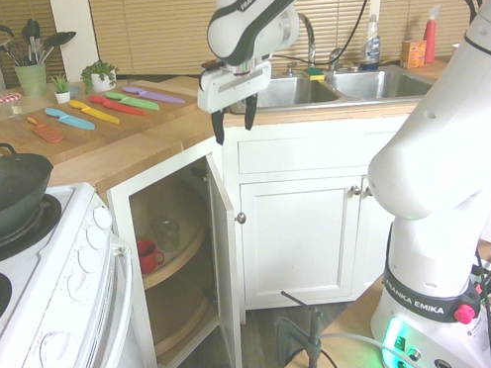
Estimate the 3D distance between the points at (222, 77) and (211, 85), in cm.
3.1
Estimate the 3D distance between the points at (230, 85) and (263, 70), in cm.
10.4
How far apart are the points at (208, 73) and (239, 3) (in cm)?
19.7
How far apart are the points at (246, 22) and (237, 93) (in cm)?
25.1
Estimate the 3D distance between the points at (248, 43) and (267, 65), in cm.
25.2
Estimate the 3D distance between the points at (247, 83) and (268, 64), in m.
0.066
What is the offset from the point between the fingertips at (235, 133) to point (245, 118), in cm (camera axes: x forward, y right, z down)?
1.2, 2.7, -3.6
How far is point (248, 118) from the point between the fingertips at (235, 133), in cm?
4.9
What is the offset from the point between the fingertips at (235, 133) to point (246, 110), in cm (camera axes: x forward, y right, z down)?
-0.1, 2.8, -5.4
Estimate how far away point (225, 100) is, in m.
0.840
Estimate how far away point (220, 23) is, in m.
0.660
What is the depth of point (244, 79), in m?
0.860
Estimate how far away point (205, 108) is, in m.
0.817
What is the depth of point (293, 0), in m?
0.573
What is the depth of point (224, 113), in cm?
86.4
